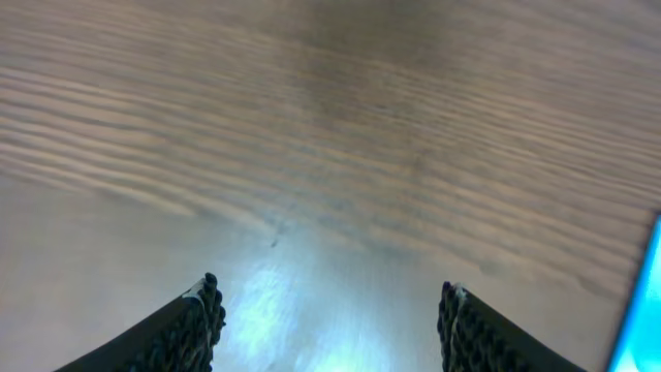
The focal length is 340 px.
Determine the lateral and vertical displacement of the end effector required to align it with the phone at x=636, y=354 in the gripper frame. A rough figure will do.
24 cm to the right, then 16 cm down.
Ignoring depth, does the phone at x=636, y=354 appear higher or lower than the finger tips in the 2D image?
Lower.
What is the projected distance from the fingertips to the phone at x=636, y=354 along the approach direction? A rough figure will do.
Approximately 11 cm.
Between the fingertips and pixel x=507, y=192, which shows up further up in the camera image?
Pixel x=507, y=192.
